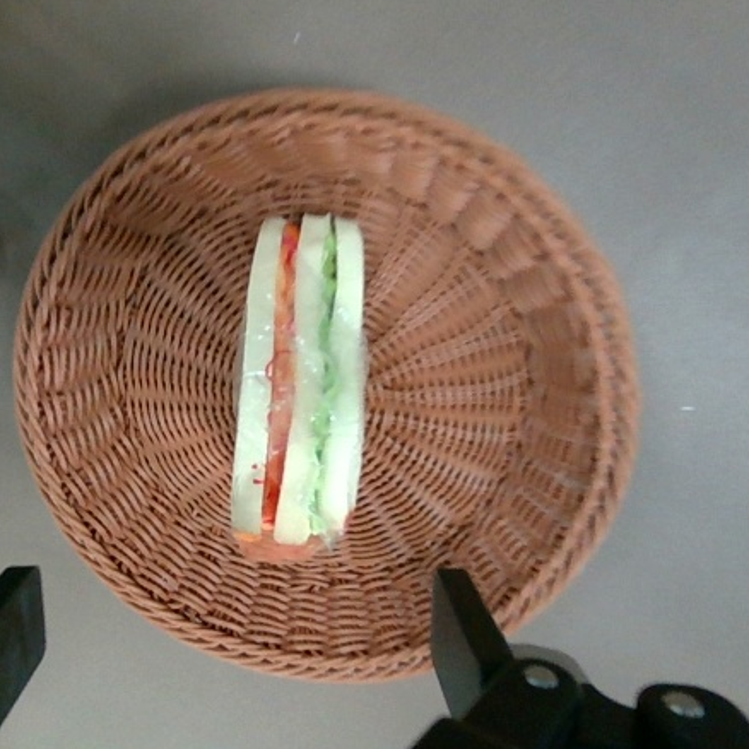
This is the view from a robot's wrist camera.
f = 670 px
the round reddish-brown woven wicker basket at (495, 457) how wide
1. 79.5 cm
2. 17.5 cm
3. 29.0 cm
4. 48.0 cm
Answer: 3
